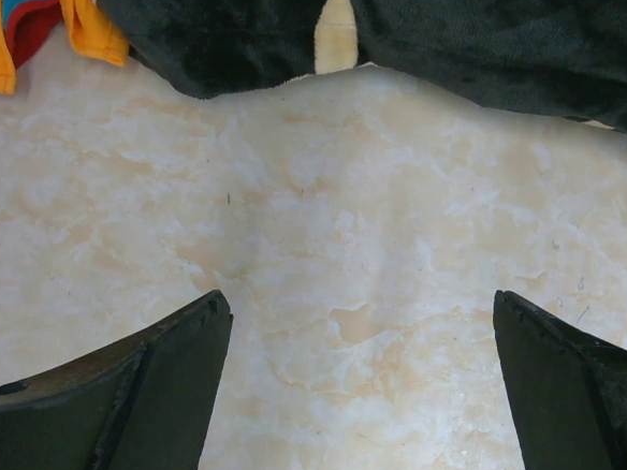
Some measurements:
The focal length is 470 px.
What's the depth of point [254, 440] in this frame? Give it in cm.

32.9 cm.

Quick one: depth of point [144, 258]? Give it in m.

0.350 m from the camera.

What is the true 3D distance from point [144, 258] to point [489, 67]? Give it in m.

Roughly 0.276 m in a straight line.

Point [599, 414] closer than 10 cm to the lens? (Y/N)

Y

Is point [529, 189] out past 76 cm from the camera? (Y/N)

N

